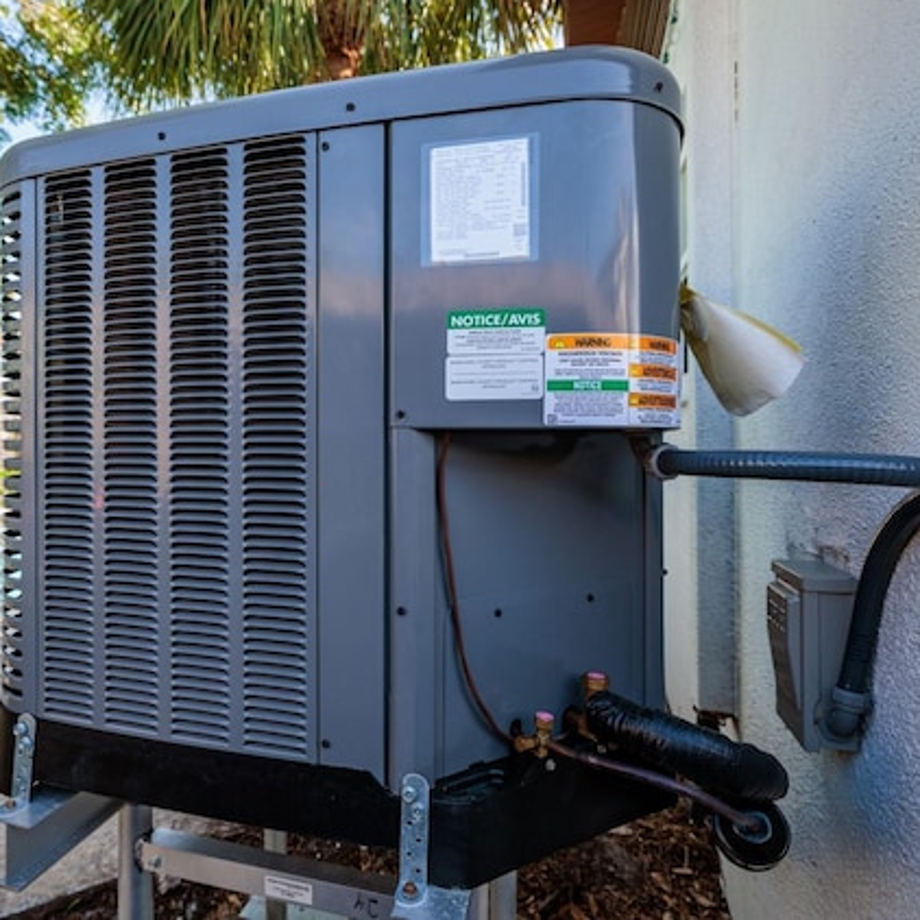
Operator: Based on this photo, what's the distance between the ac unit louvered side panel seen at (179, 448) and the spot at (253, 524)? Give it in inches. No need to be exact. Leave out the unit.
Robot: 5
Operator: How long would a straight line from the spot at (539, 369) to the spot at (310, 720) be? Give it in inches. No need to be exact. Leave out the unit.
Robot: 17
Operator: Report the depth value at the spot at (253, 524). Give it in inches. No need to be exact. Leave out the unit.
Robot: 34
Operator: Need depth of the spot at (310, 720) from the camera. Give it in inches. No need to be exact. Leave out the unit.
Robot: 33
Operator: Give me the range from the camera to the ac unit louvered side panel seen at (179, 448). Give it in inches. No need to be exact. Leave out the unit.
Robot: 35
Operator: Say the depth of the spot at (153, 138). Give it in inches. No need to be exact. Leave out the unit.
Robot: 36
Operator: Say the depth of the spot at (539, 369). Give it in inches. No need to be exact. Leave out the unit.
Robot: 30
